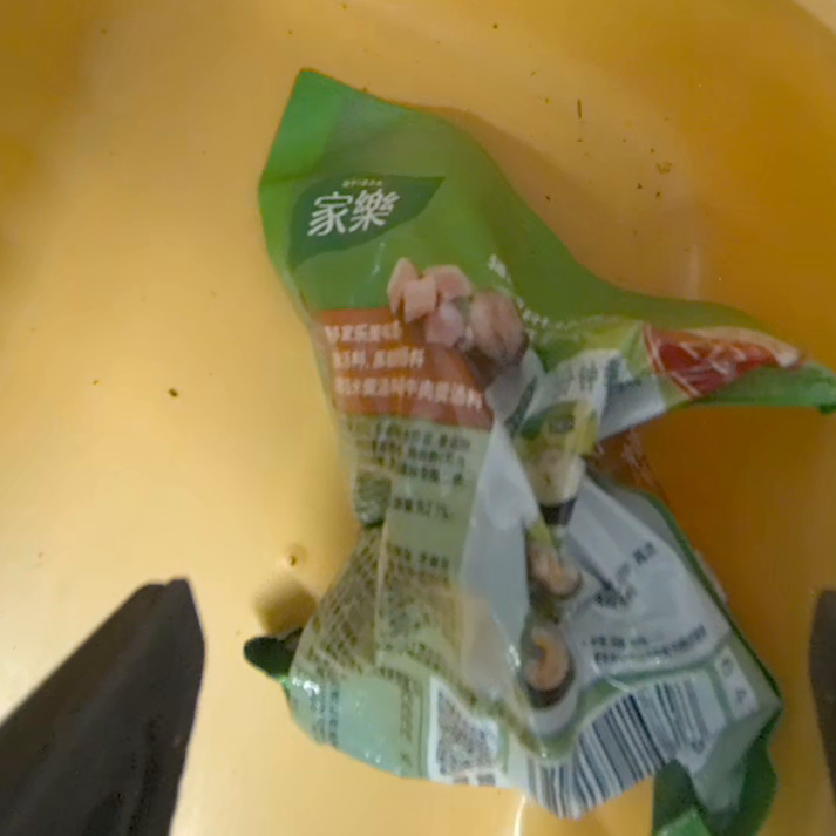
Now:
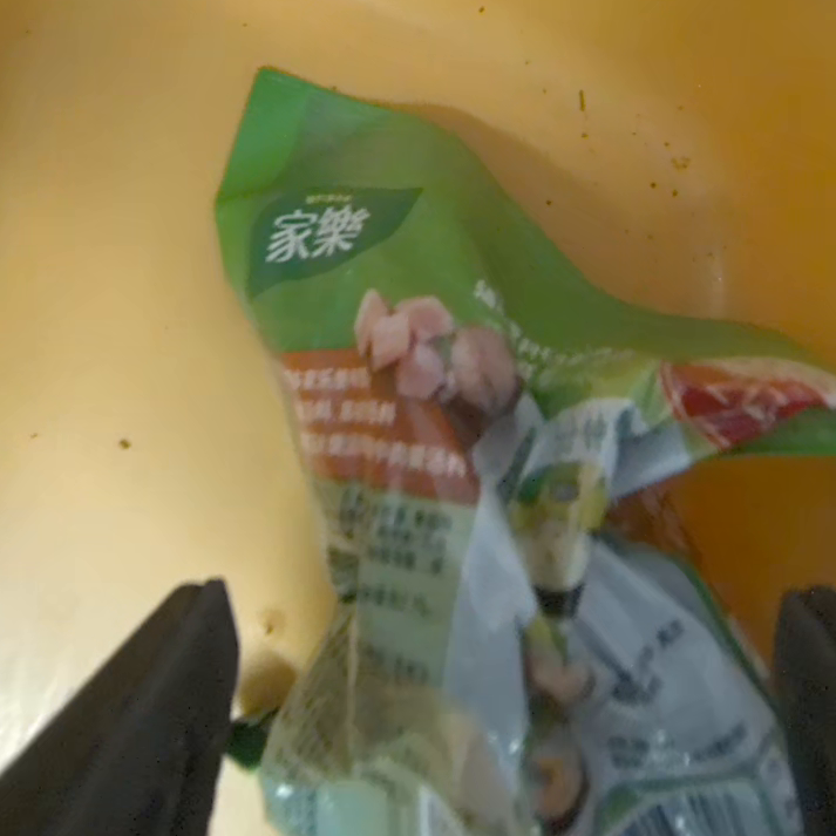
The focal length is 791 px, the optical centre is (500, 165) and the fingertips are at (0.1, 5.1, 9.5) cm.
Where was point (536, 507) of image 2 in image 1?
[537, 440]
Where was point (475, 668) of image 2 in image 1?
[486, 561]
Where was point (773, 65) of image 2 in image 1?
[745, 85]
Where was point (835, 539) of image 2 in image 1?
[784, 489]
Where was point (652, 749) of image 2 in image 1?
[627, 645]
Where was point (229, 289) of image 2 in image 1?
[271, 259]
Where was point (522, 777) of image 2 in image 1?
[522, 652]
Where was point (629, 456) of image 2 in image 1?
[615, 400]
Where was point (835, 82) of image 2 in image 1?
[796, 101]
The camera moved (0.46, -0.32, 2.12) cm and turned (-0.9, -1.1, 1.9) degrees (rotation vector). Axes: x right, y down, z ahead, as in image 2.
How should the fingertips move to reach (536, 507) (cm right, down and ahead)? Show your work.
Same point in image 1: (537, 440)
Lens distortion: small
Corrected for the turn = (537, 440) rotated by (0.9, 1.1, -1.9) degrees = (561, 425)
Disparity in y = 425 - 507 = -82 px
Pixels from centre = 425 - 165 = 260 px
Depth = (focal length * move down - pixels from centre * move ahead) / disparity = (791 * (-0.32) - 260 * 2.12) / (-82) = (-253.12 - 551.2) / (-82) = -804.32 / (-82) = 9.8 cm
Right of the camera ≈ 0.4 cm
Down from the camera ≈ 4.0 cm
From the fingertips = (right, down, depth) - fingertips = (0.4, 4.0, 9.8) - (0.1, 5.1, 9.5) = (0.3, -1.1, 0.3) cm
Between the fingers? maybe
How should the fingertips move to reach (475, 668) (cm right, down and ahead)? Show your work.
Same point in image 1: (486, 561)
Lens distortion: small
Corrected for the turn = (486, 561) rotated by (0.9, 1.1, -1.9) degrees = (514, 546)
Disparity in y = 546 - 668 = -122 px
Pixels from centre = 546 - 165 = 381 px
Depth = (focal length * move down - pixels from centre * move ahead) / disparity = (791 * (-0.32) - 381 * 2.12) / (-122) = (-253.12 - 807.72) / (-122) = -1060.84 / (-122) = 8.7 cm
Right of the camera ≈ -0.3 cm
Down from the camera ≈ 5.2 cm
From the fingertips = (right, down, depth) - fingertips = (-0.3, 5.2, 8.7) - (0.1, 5.1, 9.5) = (-0.4, 0.1, -0.8) cm
Between the fingers? yes
